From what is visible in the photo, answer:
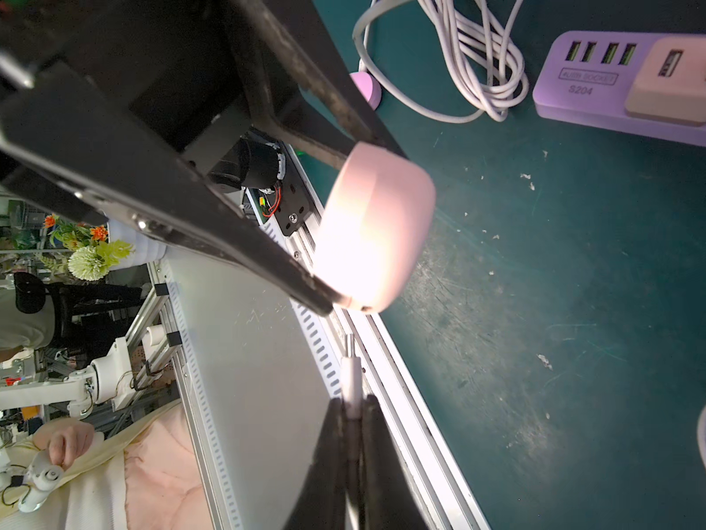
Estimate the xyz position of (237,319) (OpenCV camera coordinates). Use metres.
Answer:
(-0.213, 0.090, 0.548)

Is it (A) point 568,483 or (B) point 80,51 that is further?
(A) point 568,483

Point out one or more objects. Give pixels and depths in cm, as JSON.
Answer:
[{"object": "pale pink headset case", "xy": [375, 229], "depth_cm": 7.0}, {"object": "white charging plug", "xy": [350, 367], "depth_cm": 9.6}]

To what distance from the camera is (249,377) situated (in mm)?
530

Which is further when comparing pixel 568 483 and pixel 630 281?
pixel 568 483

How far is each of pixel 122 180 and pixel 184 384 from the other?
766 mm

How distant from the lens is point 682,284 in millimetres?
208

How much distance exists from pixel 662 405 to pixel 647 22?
0.254m

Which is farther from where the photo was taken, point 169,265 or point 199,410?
point 169,265

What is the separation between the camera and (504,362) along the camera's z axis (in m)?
0.280

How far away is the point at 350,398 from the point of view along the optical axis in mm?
93

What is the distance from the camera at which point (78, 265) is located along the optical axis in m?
0.584

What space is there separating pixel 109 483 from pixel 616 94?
1134 mm

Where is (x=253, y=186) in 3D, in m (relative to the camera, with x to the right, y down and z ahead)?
(-0.145, -0.108, 0.424)

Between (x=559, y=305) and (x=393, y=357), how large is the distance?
172 mm

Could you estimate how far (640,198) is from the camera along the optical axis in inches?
8.54

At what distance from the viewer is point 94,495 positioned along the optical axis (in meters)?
0.734

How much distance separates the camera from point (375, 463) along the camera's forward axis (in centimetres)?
7.5
